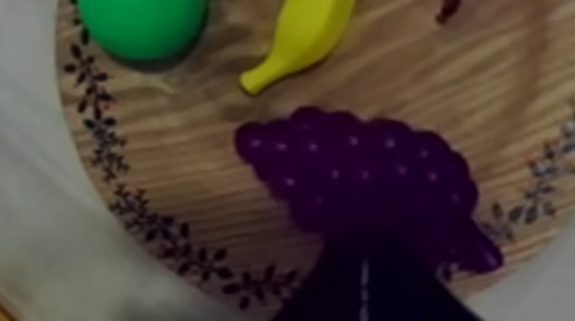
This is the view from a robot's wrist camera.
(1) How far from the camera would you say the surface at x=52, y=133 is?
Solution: 350 mm from the camera.
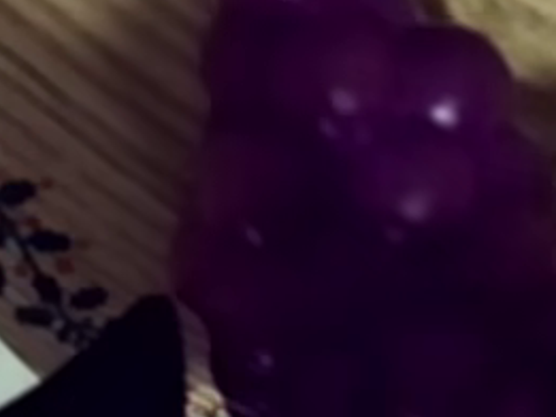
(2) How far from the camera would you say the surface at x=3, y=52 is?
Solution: 139 mm from the camera.
